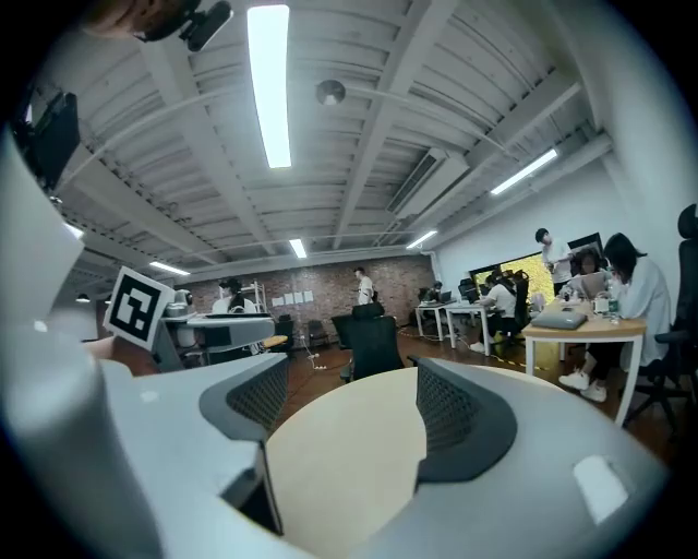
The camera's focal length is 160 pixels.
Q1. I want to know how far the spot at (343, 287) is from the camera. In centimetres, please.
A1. 475 cm

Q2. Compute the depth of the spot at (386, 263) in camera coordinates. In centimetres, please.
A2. 519 cm

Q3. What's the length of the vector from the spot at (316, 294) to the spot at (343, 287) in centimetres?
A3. 77 cm

